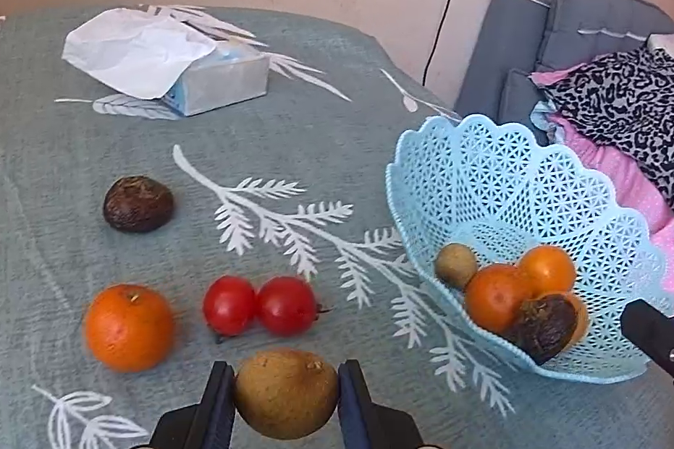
[request] Which one is closer up, the dark fruit near column 139, row 202 or the tissue box? Answer in a sentence.
[reply] The dark fruit is the nearer one.
[request] Please work out how wide the dark fruit near column 139, row 202 is. Tell me briefly.
[reply] Roughly 4.1 cm.
[request] What's the spatial distance between the blue lattice basket near column 477, row 182 and the dark fruit near column 139, row 202? Tell me briefly.
[reply] Just about 24.0 cm.
